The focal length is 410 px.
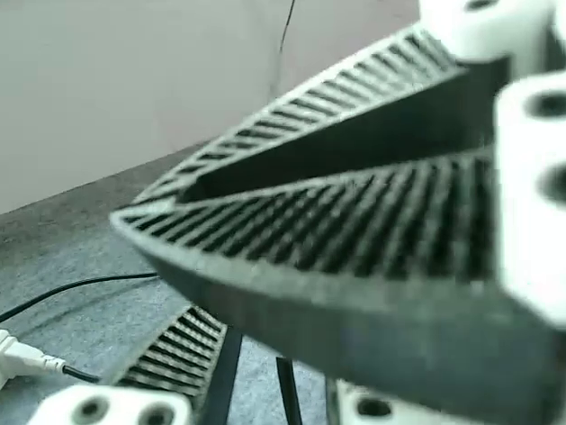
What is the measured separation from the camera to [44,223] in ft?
1.33

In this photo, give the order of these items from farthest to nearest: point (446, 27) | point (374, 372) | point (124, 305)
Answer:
point (124, 305) > point (446, 27) > point (374, 372)

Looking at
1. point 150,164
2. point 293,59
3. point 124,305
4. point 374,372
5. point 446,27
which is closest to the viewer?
point 374,372

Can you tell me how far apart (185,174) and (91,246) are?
329 mm

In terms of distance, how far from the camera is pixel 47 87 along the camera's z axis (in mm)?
417

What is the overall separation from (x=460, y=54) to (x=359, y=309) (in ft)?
0.15

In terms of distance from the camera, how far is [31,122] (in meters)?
0.42

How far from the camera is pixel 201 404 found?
77 millimetres

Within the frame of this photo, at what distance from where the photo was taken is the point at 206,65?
1.861ft

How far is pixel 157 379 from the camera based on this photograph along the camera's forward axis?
82 millimetres

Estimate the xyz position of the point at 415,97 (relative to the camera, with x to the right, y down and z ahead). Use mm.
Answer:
(22, -19, 69)

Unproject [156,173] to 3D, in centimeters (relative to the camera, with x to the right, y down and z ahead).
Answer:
(-16.0, -4.9, 51.3)

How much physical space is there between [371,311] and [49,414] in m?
0.06

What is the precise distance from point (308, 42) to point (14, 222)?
54.7 cm

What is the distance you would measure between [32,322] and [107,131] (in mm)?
266

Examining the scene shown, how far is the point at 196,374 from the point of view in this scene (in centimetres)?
8.5

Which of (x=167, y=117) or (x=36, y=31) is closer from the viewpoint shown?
(x=36, y=31)

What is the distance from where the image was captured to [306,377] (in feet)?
0.79

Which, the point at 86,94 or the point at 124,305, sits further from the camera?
the point at 86,94

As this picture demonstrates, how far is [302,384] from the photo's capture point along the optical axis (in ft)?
0.78

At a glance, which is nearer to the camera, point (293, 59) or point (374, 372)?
point (374, 372)

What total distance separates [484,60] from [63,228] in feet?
1.36

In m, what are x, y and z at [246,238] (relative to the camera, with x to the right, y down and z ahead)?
(-0.006, 0.004, 0.062)
